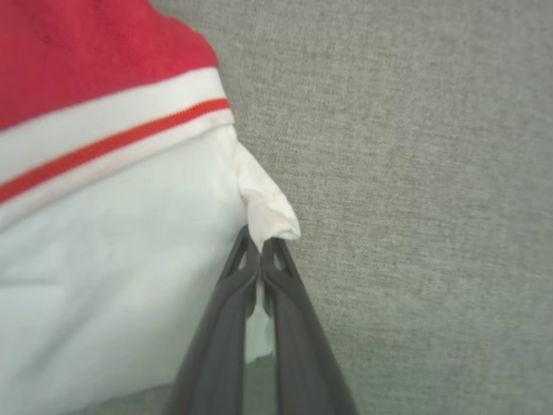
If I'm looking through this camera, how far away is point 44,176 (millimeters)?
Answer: 81 mm
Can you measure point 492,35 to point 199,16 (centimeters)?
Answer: 11.0 cm
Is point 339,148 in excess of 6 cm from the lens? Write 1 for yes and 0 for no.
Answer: 1
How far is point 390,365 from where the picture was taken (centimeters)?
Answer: 10.4 cm
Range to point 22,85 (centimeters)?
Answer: 8.0 cm
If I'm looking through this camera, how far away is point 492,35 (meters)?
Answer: 0.111 m
